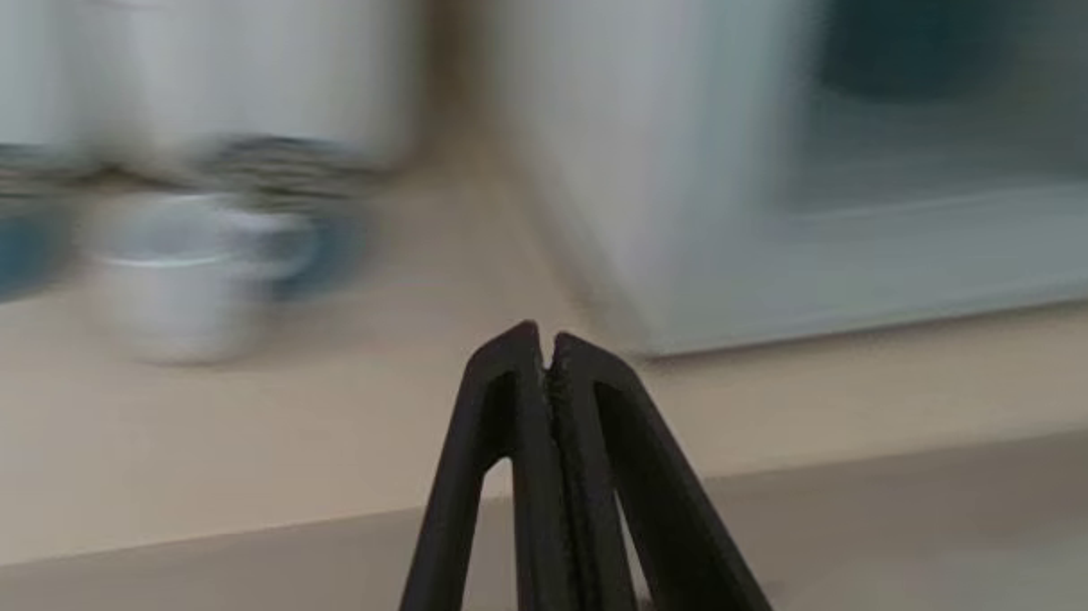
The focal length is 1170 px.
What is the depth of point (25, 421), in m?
0.623
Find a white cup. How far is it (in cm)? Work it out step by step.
Position in the image: (194, 255)
Opposite edges: (204, 194), (204, 362)
Apparent span = 362 - 194 = 168 px
Physical span ≈ 9.3 cm
Distance from the camera = focal length * physical span / apparent span = 1170 * 9.3 / 168 = 64.8 cm
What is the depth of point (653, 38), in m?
0.590
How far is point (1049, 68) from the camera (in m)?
0.781
